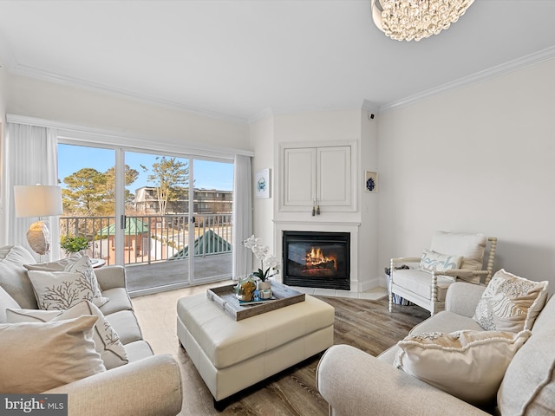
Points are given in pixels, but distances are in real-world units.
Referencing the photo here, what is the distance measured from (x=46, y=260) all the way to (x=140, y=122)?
1875 mm

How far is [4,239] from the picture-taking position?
2.44 m

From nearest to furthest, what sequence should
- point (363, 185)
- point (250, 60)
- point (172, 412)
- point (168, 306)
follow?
point (172, 412) < point (250, 60) < point (168, 306) < point (363, 185)

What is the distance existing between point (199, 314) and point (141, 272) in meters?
2.48

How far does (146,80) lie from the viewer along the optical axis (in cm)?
290

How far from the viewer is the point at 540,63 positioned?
243 cm

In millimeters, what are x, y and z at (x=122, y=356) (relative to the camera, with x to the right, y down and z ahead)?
(-681, 654, 1137)

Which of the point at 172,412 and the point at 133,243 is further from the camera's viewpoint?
the point at 133,243

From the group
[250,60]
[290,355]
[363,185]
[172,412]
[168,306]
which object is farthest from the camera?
[363,185]

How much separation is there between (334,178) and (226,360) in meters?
2.76

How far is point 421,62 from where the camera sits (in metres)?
2.56

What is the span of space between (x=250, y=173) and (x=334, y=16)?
264 centimetres

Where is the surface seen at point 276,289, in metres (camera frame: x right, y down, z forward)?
(-0.01, 0.69, 2.18)

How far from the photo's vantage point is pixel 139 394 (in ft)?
2.70

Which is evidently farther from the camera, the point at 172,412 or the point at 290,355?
the point at 290,355

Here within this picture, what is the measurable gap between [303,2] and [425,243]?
2.97 m

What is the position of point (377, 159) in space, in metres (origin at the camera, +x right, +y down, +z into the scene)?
(1.48, -0.71, 3.81)

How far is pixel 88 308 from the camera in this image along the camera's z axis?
1088 mm

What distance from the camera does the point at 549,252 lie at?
7.88ft

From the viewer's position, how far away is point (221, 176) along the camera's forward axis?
416 centimetres

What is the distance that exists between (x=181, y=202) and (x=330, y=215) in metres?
2.17

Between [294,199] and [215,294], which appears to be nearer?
[215,294]

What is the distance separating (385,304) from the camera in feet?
10.3
